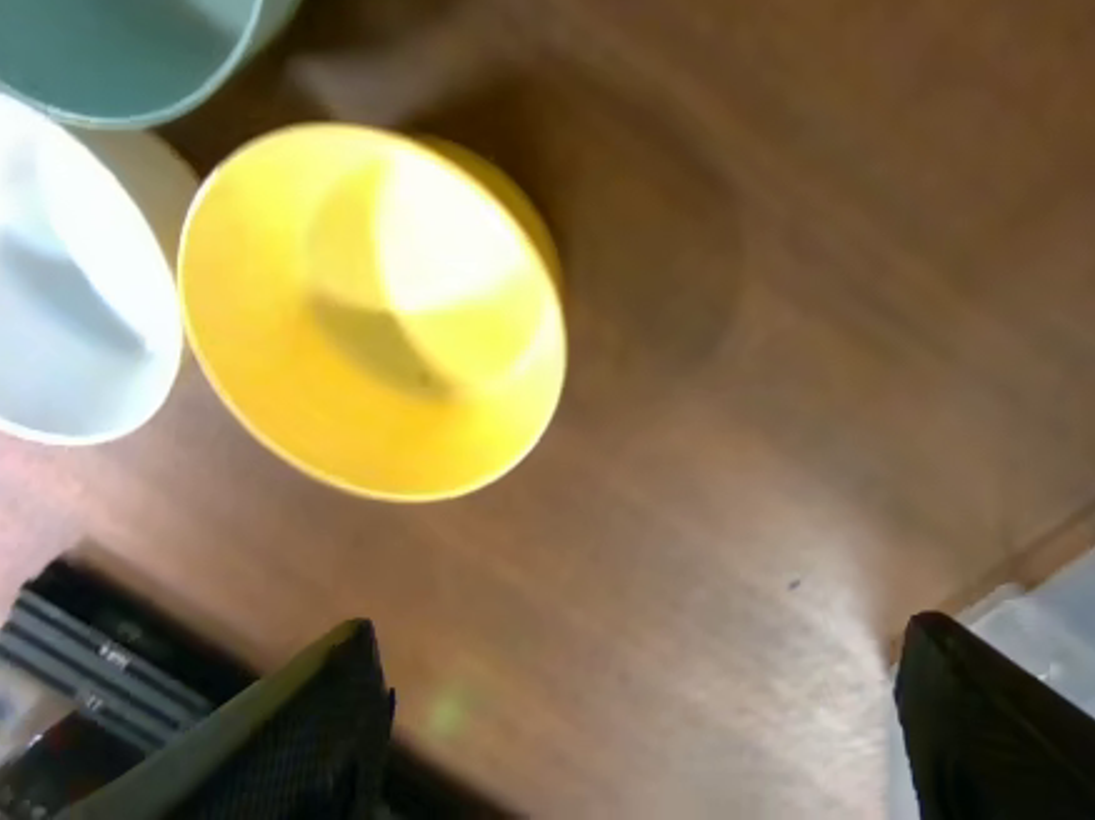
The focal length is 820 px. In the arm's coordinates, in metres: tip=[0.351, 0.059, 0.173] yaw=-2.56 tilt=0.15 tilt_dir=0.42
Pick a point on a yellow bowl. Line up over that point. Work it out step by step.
Yellow bowl: pixel (368, 273)
Spot straight below the gripper: (737, 243)
Offset right in the image ≈ -0.125 m
Offset up in the image ≈ -0.016 m
Image right, in the arm's axes = (cos(yaw), sin(yaw)) = (cos(-2.56), sin(-2.56)) = (-0.836, -0.549)
Image up, in the arm's axes = (-sin(yaw), cos(yaw)) = (0.549, -0.836)
Move = offset right × image right + offset up × image up = -0.125 × (-0.836, -0.549) + (-0.016) × (0.549, -0.836) = (0.096, 0.082) m
Goal = tip + move = (0.351, 0.059) + (0.096, 0.082) = (0.447, 0.141) m
Length of the move = √(0.096² + 0.082²) = 0.126 m
Already lined up (within 0.02 m)? 0.126 ≥ 0.02, so no
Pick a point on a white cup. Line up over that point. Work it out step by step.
White cup: pixel (18, 211)
Spot straight below the gripper: (737, 243)
Offset right in the image ≈ -0.261 m
Offset up in the image ≈ 0.000 m
Image right, in the arm's axes = (cos(yaw), sin(yaw)) = (cos(-2.56), sin(-2.56)) = (-0.836, -0.549)
Image up, in the arm's axes = (-sin(yaw), cos(yaw)) = (0.549, -0.836)
Move = offset right × image right + offset up × image up = -0.261 × (-0.836, -0.549) + 0.000 × (0.549, -0.836) = (0.218, 0.143) m
Goal = tip + move = (0.351, 0.059) + (0.218, 0.143) = (0.569, 0.202) m
Length of the move = √(0.218² + 0.143²) = 0.261 m
Already lined up (within 0.02 m)? 0.261 ≥ 0.02, so no
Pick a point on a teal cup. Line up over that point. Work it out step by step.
Teal cup: pixel (108, 16)
Spot straight below the gripper: (737, 243)
Offset right in the image ≈ -0.198 m
Offset up in the image ≈ 0.065 m
Image right, in the arm's axes = (cos(yaw), sin(yaw)) = (cos(-2.56), sin(-2.56)) = (-0.836, -0.549)
Image up, in the arm's axes = (-sin(yaw), cos(yaw)) = (0.549, -0.836)
Move = offset right × image right + offset up × image up = -0.198 × (-0.836, -0.549) + 0.065 × (0.549, -0.836) = (0.201, 0.054) m
Goal = tip + move = (0.351, 0.059) + (0.201, 0.054) = (0.552, 0.113) m
Length of the move = √(0.201² + 0.054²) = 0.208 m
Already lined up (within 0.02 m)? 0.208 ≥ 0.02, so no
